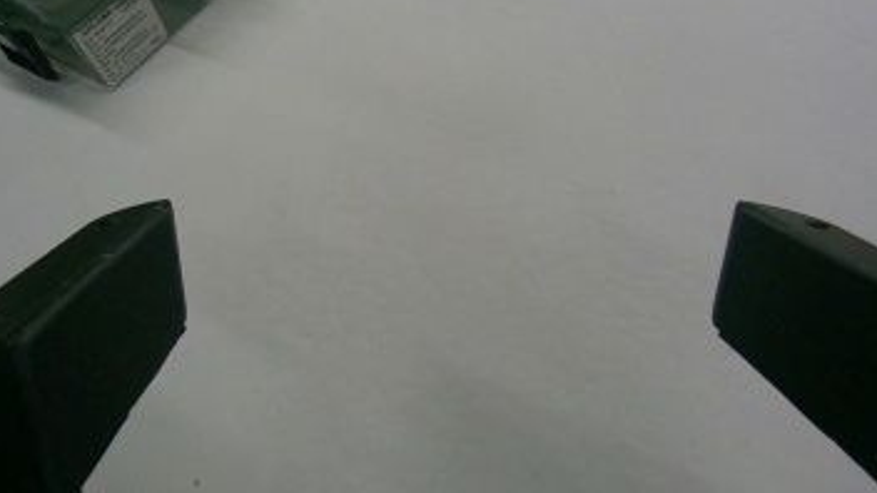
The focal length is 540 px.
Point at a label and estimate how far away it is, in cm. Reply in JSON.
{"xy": [123, 36], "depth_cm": 21.6}
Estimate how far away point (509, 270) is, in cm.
17.3
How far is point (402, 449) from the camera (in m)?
0.15
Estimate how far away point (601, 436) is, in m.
0.15
